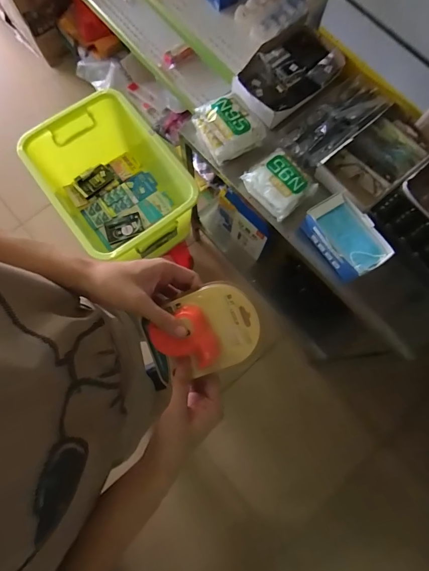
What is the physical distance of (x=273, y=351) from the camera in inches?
59.98

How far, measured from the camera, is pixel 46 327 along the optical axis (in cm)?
34.5

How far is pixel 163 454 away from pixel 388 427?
49.99 inches

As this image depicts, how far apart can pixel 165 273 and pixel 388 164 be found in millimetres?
715

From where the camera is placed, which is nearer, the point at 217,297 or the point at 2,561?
the point at 2,561

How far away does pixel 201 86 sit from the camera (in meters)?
1.314

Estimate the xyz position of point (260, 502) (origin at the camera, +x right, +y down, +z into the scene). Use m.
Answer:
(0.186, 0.879, 1.376)

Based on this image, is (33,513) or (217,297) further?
(217,297)

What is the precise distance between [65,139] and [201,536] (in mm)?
1598

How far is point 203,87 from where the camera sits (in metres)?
1.313

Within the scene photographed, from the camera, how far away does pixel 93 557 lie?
367 millimetres

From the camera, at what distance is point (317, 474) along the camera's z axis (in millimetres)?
1371

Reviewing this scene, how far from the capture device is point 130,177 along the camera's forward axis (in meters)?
1.340

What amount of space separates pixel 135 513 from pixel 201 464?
1168mm

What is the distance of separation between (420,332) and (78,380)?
0.821 meters

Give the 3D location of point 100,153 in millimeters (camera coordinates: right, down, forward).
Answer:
(-426, -494, 1274)

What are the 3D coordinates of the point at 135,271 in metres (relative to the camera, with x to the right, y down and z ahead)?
(-0.094, -0.016, 0.406)

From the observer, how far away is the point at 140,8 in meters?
1.420

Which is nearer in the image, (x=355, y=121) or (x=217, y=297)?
(x=217, y=297)

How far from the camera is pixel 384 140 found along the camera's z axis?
86.2 centimetres

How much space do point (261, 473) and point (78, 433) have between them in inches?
49.79

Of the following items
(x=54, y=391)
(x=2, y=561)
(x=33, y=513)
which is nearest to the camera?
(x=2, y=561)

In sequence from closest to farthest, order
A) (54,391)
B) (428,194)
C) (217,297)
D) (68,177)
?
(54,391) < (217,297) < (428,194) < (68,177)
